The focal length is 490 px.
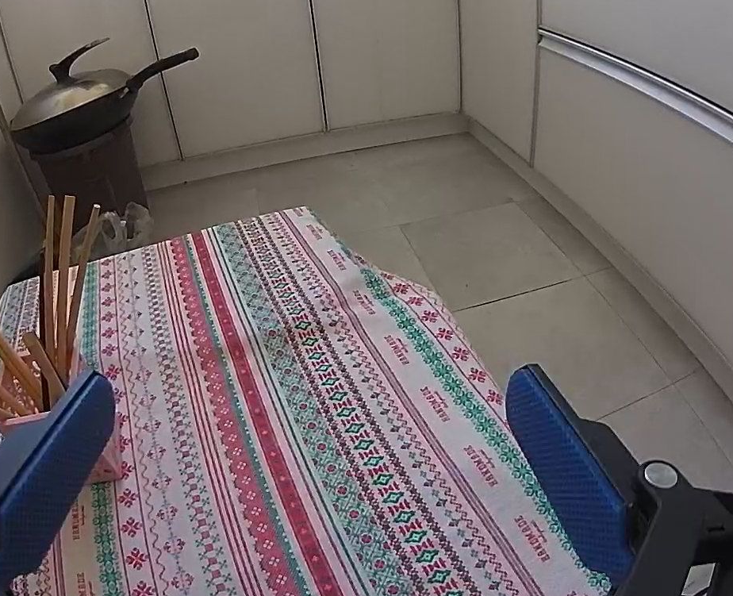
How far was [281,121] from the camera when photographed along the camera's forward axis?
1213 mm

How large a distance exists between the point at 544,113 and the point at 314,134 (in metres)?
0.623

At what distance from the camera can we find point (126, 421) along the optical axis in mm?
390

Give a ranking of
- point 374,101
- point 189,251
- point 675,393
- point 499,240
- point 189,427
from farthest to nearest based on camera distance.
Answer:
point 374,101
point 499,240
point 675,393
point 189,251
point 189,427

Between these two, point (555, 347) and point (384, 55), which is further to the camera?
point (384, 55)

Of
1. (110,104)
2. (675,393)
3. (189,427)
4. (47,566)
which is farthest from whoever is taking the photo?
(110,104)

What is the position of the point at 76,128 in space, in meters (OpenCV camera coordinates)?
(-0.566, -0.324, 0.794)

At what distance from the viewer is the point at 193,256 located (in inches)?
22.08

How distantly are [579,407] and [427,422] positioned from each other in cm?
40.1

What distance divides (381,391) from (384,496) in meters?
0.099

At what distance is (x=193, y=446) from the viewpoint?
37.2 cm

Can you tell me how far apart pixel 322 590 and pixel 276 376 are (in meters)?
0.201

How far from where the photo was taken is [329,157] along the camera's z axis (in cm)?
132.1

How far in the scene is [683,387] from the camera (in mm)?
663

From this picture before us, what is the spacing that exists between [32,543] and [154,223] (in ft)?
3.629

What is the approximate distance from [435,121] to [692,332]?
3.045 feet

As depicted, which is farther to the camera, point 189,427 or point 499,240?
point 499,240

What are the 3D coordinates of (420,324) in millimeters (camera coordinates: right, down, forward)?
(51, 26, 468)

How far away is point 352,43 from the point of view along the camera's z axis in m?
1.120

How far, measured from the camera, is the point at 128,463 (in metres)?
0.357

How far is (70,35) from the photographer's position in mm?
894

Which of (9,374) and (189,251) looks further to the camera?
(189,251)

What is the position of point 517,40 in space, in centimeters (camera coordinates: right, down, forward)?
(34.6, -54.6, 92.7)
